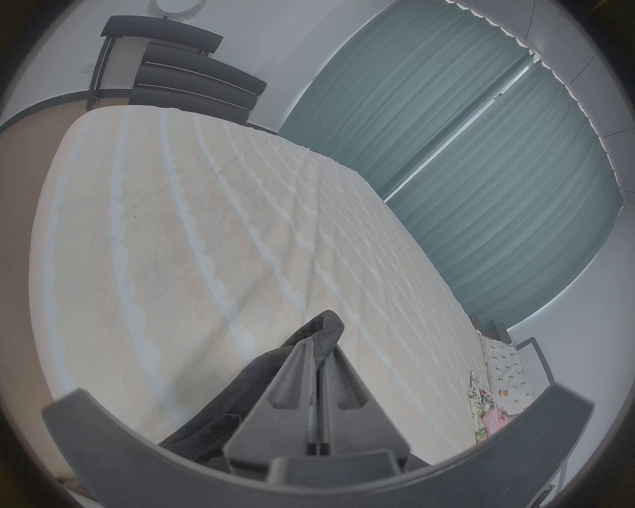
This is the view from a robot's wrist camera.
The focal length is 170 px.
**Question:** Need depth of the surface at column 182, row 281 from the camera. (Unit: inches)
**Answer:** About 5.1in

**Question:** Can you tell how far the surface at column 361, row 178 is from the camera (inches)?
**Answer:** About 44.7in

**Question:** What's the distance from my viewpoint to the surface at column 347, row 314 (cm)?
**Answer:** About 24.4cm

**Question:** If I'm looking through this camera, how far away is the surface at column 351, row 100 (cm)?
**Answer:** About 131.6cm

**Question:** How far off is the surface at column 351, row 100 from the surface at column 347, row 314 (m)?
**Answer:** About 1.953m

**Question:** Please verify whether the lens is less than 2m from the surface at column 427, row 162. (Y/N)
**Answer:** Y

